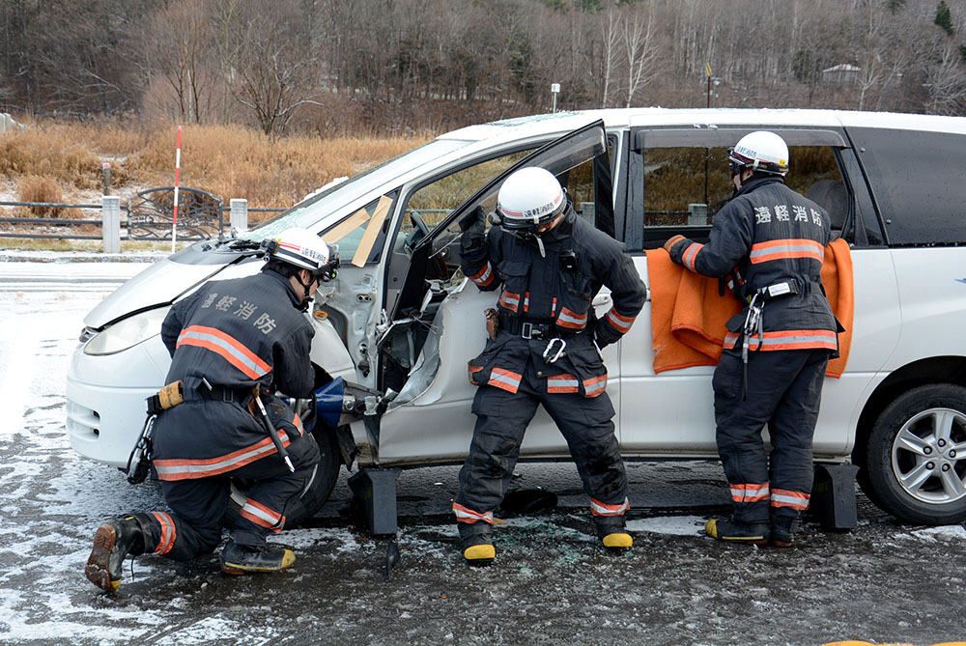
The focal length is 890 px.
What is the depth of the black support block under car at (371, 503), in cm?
424.2
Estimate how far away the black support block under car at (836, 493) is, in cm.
446.5
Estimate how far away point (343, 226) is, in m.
4.242
